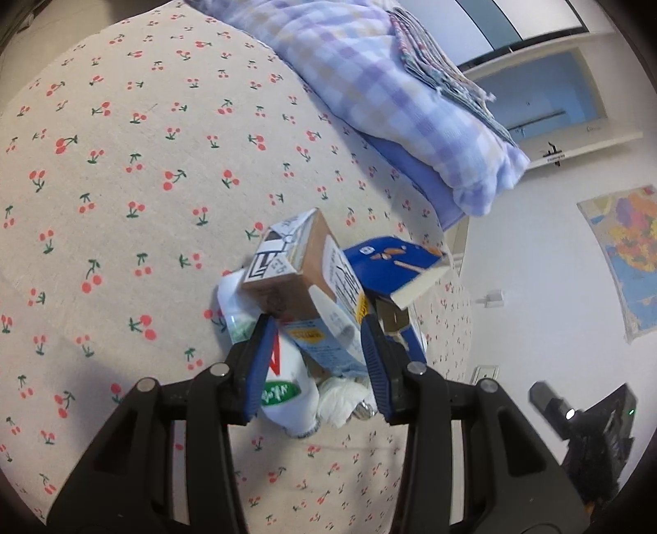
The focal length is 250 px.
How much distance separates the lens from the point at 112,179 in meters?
0.109

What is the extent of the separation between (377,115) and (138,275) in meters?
0.254

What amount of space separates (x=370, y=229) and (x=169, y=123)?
21.1 cm

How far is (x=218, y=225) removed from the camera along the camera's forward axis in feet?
0.507

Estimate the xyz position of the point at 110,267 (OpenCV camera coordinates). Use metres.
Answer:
(-0.115, 0.005, 0.104)

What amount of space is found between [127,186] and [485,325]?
3.664ft

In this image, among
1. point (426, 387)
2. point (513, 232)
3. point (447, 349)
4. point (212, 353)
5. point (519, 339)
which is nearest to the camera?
point (426, 387)

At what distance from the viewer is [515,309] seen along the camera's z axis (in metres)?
0.791

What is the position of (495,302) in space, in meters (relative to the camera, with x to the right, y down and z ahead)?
(0.769, 0.191, 0.886)

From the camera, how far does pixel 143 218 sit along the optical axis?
0.122 meters

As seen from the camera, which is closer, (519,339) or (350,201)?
(350,201)

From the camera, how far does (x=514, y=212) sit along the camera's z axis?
1.314 meters

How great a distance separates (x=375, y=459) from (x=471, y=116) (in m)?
0.408

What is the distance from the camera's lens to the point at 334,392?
157mm

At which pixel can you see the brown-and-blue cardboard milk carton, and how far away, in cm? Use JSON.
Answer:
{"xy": [304, 283], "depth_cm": 9.8}

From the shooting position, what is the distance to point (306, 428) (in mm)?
138

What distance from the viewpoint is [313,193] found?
0.707 feet

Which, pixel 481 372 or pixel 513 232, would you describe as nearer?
pixel 481 372
